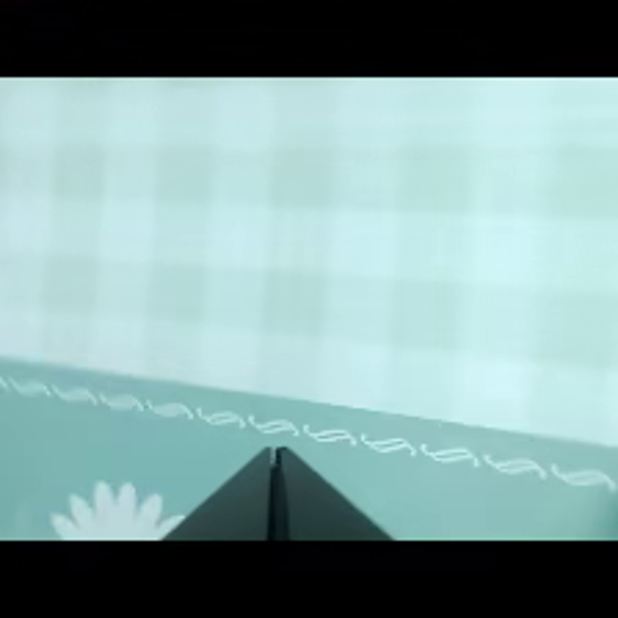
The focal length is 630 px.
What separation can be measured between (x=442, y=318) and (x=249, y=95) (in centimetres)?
19.0

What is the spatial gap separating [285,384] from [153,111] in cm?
20.2

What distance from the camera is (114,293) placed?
0.43 m

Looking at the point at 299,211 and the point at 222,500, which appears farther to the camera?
the point at 299,211

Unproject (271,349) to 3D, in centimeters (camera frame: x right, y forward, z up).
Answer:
(0.2, 40.1, -0.4)

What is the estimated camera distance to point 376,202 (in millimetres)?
385

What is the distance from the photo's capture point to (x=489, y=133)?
1.196ft

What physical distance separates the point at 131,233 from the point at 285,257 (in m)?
0.11

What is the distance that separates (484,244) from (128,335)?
0.23m

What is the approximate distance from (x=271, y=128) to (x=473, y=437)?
0.750 feet

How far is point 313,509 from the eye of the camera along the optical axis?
5.77 inches

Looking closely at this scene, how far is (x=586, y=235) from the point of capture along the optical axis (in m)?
0.35

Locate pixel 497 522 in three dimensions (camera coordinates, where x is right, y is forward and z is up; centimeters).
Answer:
(13.4, 36.9, -10.5)

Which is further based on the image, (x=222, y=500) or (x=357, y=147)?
(x=357, y=147)

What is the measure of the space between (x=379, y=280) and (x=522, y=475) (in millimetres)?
141

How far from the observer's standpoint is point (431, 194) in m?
0.38

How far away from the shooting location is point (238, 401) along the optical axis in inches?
16.13

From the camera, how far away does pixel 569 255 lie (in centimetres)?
35.6

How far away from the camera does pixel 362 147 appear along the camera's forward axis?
0.39 metres

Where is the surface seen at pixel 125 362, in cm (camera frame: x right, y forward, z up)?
(-9.8, 43.2, -1.3)

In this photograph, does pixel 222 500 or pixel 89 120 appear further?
pixel 89 120
